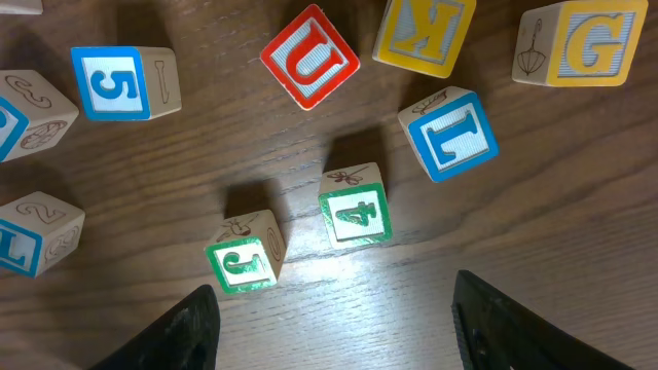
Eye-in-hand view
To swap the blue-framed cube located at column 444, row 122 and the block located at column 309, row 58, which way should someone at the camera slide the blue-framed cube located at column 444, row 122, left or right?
Left.
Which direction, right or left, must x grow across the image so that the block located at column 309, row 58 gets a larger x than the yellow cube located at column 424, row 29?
Left.
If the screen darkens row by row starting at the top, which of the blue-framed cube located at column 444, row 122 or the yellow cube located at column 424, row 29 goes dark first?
The yellow cube.
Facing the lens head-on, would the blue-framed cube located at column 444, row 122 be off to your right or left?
Left.
